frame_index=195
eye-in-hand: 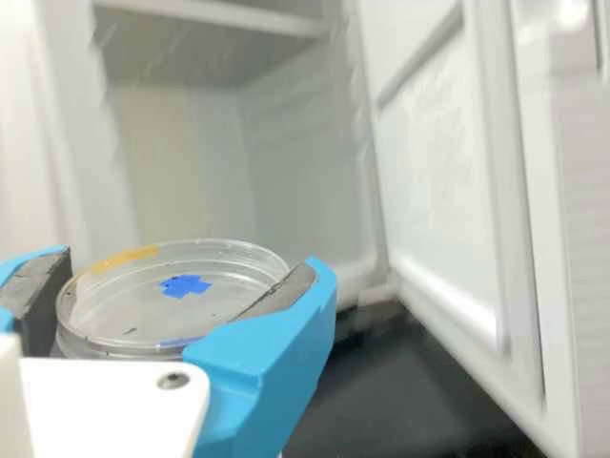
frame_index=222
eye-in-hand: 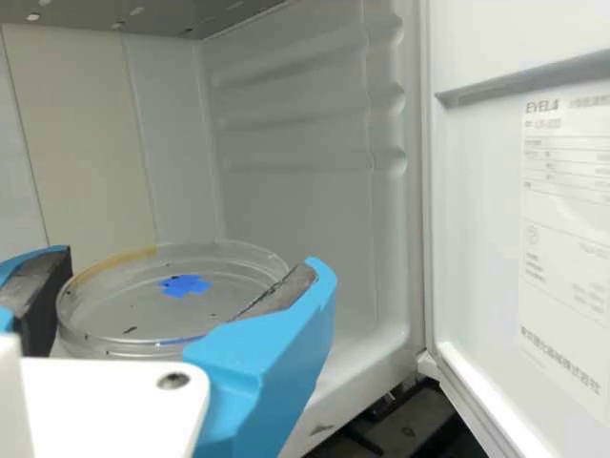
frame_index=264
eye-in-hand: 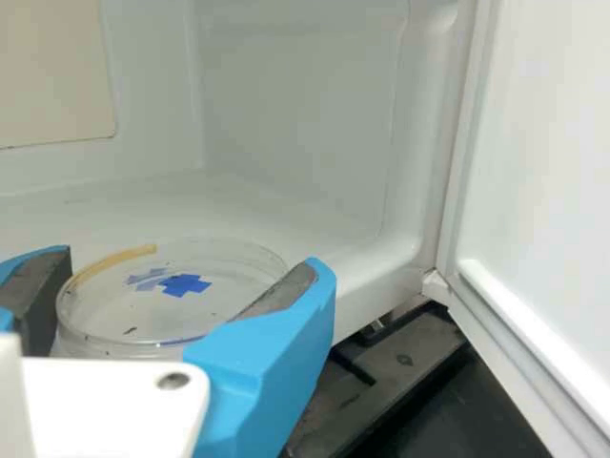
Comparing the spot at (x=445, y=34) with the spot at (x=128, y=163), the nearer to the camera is the spot at (x=445, y=34).
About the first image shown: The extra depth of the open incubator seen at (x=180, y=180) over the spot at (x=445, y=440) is 0.37 m.
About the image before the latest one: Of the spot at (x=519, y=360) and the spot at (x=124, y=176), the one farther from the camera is the spot at (x=124, y=176).
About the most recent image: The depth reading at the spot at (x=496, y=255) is 0.21 m.
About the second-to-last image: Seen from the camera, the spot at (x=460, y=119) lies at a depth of 0.24 m.
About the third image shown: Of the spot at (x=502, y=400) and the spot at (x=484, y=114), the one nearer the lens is the spot at (x=484, y=114).
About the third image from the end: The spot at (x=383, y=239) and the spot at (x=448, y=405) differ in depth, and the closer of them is the spot at (x=448, y=405).
